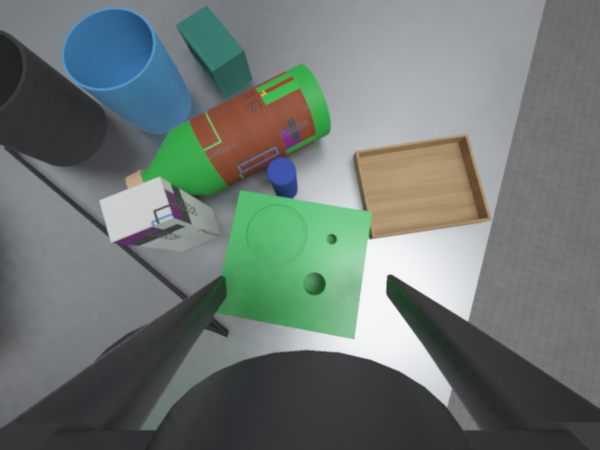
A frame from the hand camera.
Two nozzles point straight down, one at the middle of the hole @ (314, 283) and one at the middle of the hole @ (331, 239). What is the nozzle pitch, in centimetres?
3.9 cm
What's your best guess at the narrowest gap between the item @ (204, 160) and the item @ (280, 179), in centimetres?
0.7 cm
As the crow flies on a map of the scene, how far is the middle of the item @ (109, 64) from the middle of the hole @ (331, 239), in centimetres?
23.1 cm
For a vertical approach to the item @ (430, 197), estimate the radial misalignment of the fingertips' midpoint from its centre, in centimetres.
13.9 cm
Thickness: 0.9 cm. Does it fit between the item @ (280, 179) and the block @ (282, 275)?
no
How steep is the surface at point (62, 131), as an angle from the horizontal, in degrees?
90 deg
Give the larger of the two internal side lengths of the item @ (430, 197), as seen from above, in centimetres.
10.3 cm
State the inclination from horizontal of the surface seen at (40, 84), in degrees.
90 deg
